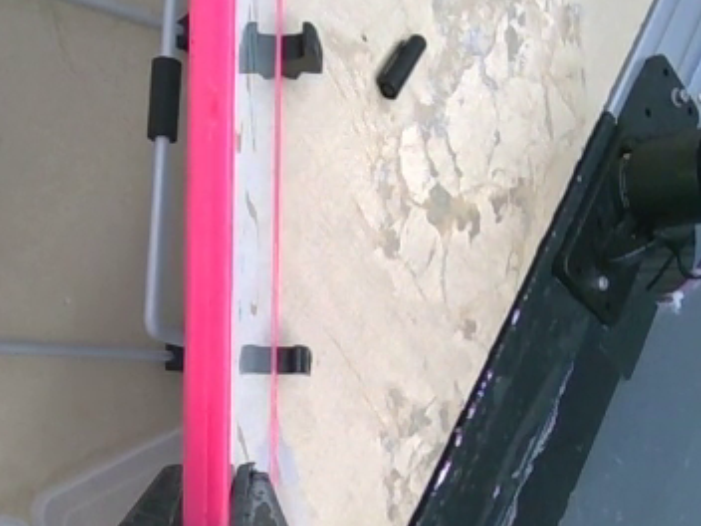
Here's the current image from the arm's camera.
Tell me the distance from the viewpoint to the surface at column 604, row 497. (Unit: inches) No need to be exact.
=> About 24 inches.
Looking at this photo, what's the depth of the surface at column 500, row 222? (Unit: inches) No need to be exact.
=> About 22 inches.
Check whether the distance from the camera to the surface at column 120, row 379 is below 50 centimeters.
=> Yes.
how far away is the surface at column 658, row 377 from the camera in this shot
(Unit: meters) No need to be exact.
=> About 0.65 meters.
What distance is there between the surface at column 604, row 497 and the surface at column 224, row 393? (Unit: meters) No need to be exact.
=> About 0.55 meters.
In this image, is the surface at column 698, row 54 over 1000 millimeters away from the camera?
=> No.
